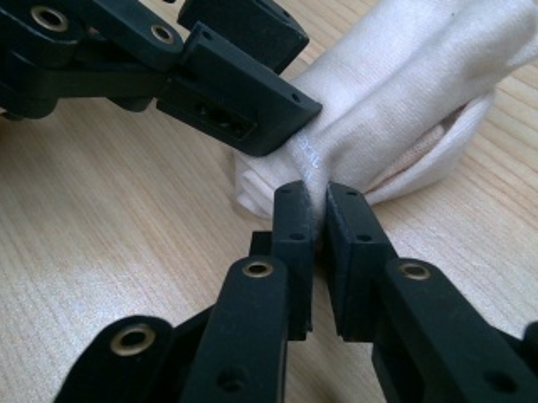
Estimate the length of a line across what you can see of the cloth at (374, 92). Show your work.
Actual size ~ 5.0 cm
Edges: (325, 54), (457, 158)
Size in the image = sqrt((457 - 325)**2 + (158 - 54)**2) = 168 px
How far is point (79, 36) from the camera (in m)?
0.065
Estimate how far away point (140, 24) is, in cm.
7.2
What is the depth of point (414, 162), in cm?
10.4
